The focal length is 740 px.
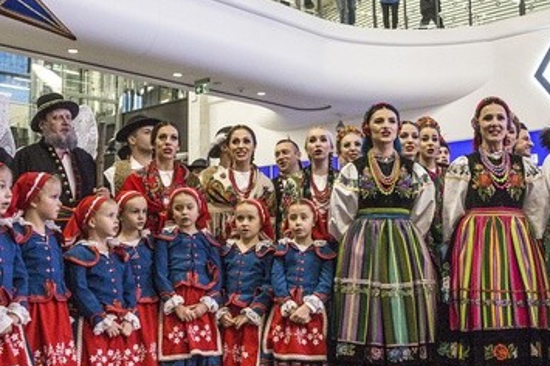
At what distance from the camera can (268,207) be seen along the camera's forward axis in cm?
457

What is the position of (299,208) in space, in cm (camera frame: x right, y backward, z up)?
(13, -399, -14)

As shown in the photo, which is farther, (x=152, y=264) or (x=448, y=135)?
(x=448, y=135)

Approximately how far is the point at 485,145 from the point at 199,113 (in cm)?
1106

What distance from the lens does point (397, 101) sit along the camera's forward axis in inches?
461

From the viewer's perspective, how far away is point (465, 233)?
372 cm

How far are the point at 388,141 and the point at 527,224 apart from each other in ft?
2.66

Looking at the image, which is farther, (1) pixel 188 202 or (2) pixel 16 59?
(2) pixel 16 59

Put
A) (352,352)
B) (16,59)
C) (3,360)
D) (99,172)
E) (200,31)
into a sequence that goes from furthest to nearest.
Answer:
(16,59) → (200,31) → (99,172) → (352,352) → (3,360)

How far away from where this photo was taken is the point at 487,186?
3722 millimetres

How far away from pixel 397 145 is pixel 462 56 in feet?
25.6

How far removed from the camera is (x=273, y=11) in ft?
33.2

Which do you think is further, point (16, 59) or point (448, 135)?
point (16, 59)

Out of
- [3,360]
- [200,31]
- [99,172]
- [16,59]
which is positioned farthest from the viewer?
[16,59]

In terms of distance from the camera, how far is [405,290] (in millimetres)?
3661

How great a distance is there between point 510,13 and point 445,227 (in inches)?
338

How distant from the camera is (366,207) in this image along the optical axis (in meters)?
3.84

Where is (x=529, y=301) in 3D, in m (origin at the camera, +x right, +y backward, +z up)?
(1.22, -3.57, -0.57)

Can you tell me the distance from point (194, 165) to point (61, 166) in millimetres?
2745

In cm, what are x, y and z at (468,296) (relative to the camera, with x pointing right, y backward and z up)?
(94, -361, -55)

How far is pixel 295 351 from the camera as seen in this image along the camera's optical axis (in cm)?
372

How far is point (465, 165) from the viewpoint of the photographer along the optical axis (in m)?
3.79

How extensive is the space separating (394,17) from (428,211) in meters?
8.35
